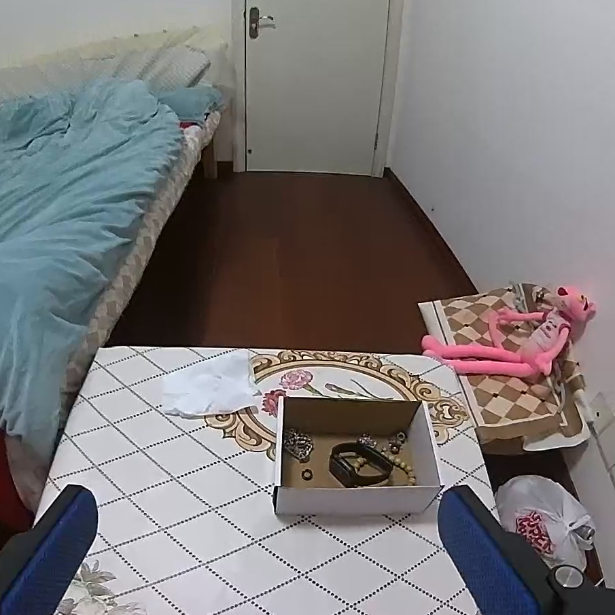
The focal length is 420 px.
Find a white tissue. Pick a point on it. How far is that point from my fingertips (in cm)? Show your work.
Where the fingertips would meet: pixel (264, 475), depth ≈ 13.1 cm
White tissue: pixel (219, 384), depth ≈ 58.4 cm
Forward = object depth - fingertip depth = 58.4 - 13.1 = 45.3 cm
Right of the fingertips ≈ -6.4 cm
Down from the fingertips ≈ -0.9 cm
Straight-line distance = √(forward² + right² + down²) = √(45.3² + (-6.4)² + (-0.9)²) = 45.8 cm
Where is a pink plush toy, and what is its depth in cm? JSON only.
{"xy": [535, 357], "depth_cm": 81.5}
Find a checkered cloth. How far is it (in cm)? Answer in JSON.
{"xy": [505, 406], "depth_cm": 85.7}
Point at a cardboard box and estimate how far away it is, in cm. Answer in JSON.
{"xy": [331, 421], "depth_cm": 51.8}
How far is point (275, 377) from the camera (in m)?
0.61
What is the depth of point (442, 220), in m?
1.69
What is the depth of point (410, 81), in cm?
175.1
